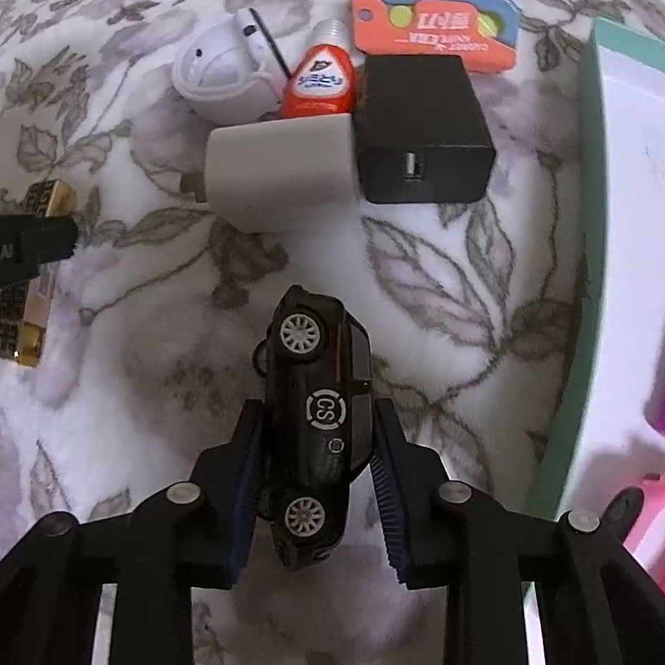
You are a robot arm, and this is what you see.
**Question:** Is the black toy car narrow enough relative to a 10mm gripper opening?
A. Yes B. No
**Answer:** B.

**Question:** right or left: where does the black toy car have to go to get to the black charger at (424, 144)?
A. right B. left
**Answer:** A.

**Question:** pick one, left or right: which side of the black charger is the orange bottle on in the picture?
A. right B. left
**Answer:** B.

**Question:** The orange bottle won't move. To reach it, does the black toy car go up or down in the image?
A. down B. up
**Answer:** B.

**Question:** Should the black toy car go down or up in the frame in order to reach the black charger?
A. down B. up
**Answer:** B.

